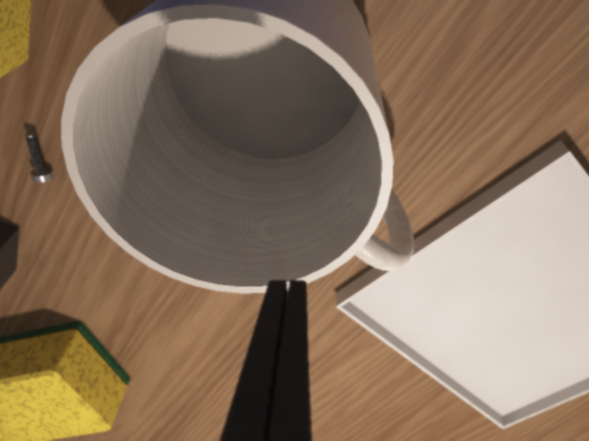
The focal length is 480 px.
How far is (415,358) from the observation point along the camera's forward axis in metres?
0.307

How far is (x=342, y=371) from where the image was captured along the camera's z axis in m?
0.333

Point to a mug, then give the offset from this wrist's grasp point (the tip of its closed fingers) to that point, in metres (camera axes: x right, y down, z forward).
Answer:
(237, 142), offset (-0.025, -0.052, 0.114)

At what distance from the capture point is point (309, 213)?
0.186 m

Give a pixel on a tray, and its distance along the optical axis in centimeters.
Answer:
(527,295), 27.5 centimeters

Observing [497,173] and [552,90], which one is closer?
[552,90]

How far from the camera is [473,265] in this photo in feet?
0.866

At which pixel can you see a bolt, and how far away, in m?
(37,159), 0.239 m

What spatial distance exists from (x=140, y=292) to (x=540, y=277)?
23.6cm

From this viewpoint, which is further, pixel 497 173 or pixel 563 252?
pixel 563 252

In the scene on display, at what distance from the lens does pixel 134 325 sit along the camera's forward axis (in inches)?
12.46

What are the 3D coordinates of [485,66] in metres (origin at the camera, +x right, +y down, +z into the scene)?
(0.082, -0.066, 0.202)

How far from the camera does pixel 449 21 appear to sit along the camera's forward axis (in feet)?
0.630

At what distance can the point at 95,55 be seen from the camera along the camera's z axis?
0.390 feet

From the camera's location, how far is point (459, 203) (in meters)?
0.244

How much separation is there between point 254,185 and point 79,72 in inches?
3.91

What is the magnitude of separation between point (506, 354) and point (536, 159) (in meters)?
0.147

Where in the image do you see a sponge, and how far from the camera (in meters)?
(31, 386), 0.293 meters

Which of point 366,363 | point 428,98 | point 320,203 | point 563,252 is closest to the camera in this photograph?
point 320,203

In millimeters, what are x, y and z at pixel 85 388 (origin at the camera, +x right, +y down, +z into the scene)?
(-128, 104, 305)

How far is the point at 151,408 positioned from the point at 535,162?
1.047ft
